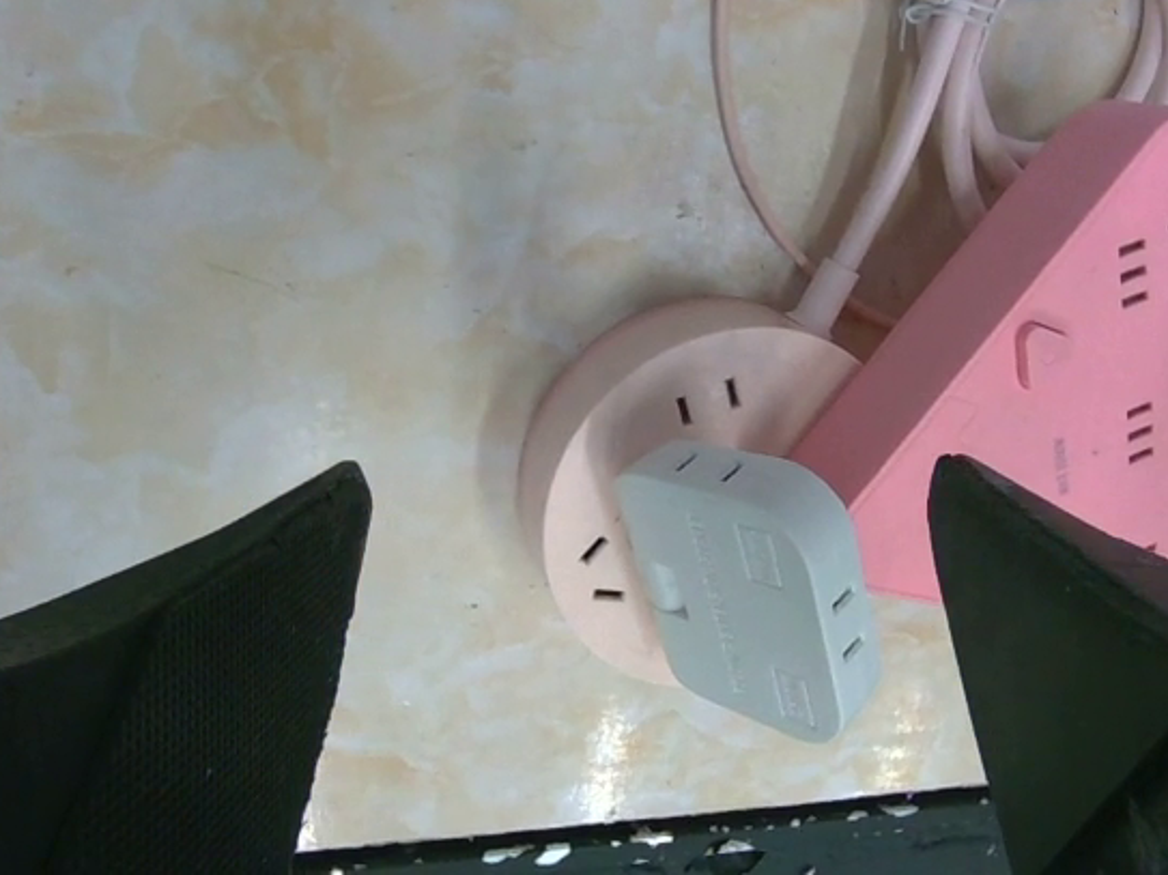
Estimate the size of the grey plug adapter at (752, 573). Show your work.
Actual size ≈ 6.9 cm
Endpoints: (716, 446), (799, 737)
Size in pixels = √((799 - 716)² + (737 - 446)²) = 303 px
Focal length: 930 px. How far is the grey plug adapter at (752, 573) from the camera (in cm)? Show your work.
Distance from the camera = focal length × actual size / size in pixels = 930 × 6.9 / 303 = 21.2 cm
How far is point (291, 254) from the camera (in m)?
0.212
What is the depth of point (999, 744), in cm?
12.0
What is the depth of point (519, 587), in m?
0.255
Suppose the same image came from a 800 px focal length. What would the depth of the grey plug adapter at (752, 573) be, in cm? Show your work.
Distance from the camera = focal length × actual size / size in pixels = 800 × 6.9 / 303 = 18.2 cm
